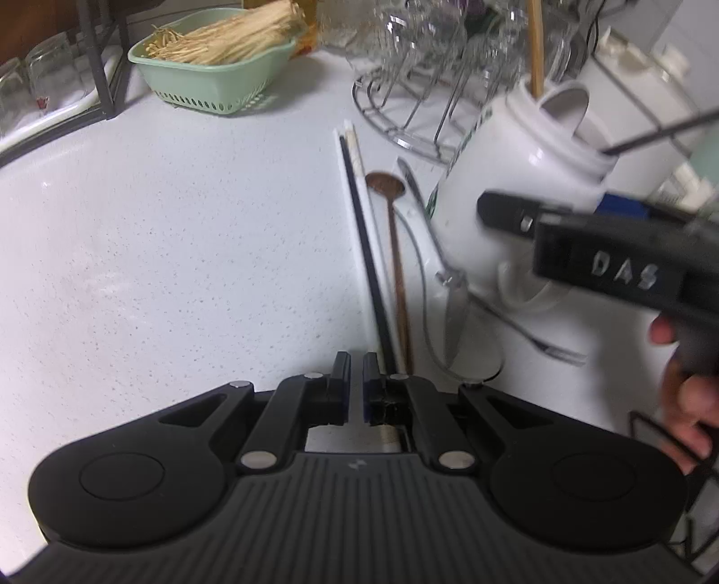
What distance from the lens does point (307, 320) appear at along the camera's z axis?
0.597 feet

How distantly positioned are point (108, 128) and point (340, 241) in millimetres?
238

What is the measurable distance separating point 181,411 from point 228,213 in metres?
0.153

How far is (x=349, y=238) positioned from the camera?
21.2cm

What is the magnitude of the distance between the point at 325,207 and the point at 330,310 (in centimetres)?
7.3

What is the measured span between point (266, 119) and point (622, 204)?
0.272 metres

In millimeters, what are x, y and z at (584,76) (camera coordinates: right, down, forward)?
(257, -236, 261)

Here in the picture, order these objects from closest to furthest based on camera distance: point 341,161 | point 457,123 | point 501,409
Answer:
point 501,409 → point 341,161 → point 457,123

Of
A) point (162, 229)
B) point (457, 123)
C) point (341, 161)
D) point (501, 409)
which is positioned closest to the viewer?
point (501, 409)

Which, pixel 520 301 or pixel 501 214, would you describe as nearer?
pixel 501 214

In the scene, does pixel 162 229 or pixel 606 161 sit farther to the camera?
pixel 162 229

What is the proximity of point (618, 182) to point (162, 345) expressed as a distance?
0.439m

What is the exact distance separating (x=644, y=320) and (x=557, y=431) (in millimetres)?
312

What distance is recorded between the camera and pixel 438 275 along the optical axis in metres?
0.208

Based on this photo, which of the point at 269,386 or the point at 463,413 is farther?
the point at 269,386

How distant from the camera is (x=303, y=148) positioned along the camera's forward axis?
24.2cm

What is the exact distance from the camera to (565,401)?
0.193 m

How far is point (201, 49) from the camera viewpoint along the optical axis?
20.3 cm

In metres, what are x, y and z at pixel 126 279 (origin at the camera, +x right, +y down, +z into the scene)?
(-0.136, -0.003, 0.166)

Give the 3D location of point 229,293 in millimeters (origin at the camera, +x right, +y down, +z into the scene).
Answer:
(-71, 5, 179)

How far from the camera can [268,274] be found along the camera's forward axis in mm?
189

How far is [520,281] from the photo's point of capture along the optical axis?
0.177 meters

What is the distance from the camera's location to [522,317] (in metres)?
0.214
